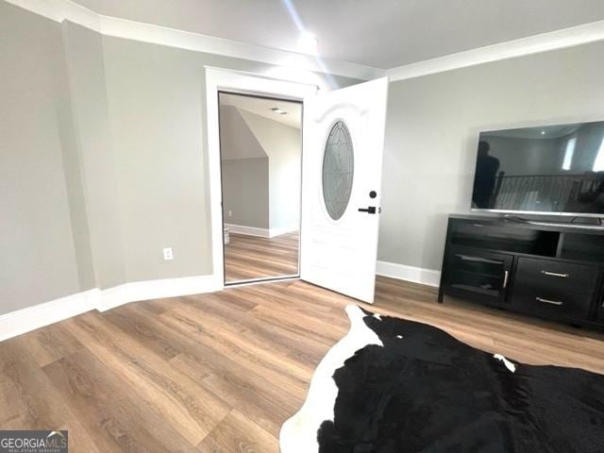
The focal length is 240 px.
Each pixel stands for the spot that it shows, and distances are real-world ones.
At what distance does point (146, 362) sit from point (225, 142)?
4.18 meters

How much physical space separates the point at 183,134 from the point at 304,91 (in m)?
1.29

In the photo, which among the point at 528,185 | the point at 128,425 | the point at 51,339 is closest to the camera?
the point at 128,425

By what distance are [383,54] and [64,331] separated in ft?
12.0

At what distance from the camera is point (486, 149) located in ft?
7.20

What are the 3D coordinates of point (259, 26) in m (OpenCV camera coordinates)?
(-0.35, -1.62, 1.95)

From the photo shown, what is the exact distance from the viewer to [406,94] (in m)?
2.74

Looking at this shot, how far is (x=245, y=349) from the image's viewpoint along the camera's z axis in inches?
65.9

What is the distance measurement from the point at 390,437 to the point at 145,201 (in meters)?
2.46

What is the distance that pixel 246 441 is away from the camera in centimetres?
108

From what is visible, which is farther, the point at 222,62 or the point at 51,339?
the point at 222,62

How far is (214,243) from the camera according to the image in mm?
2471

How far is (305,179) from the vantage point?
2.68 metres

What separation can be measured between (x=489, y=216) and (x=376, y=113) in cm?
148

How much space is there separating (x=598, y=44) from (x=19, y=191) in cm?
452

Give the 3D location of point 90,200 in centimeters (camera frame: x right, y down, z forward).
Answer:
(-176, -22, 200)

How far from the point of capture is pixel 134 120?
6.84 ft

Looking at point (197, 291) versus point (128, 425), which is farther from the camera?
point (197, 291)

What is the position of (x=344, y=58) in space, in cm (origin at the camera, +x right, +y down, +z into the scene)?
(45, -174, 250)

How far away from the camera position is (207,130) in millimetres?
2309

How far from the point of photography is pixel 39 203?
5.96 feet

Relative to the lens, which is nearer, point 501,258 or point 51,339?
point 51,339

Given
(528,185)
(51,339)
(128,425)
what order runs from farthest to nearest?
(528,185) > (51,339) > (128,425)
